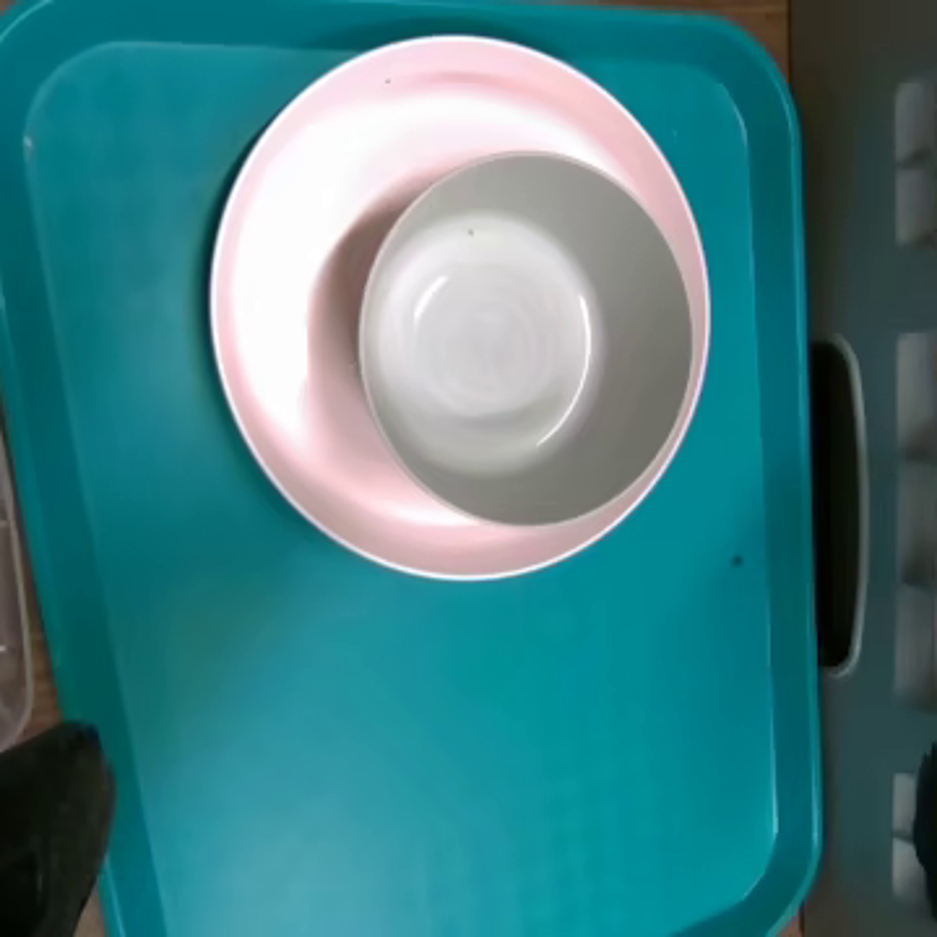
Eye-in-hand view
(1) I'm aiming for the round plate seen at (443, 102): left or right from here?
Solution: In the photo, the round plate seen at (443, 102) is found to the left of the gripper.
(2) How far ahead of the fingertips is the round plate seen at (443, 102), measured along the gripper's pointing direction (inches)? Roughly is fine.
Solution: The forward offset of the round plate seen at (443, 102) from the gripper's fingertips along the gripper's pointing direction is 10 inches.
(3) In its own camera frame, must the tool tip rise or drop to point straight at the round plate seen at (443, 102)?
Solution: For the fingers to point right at the round plate seen at (443, 102), the wrist-cam view says move up.
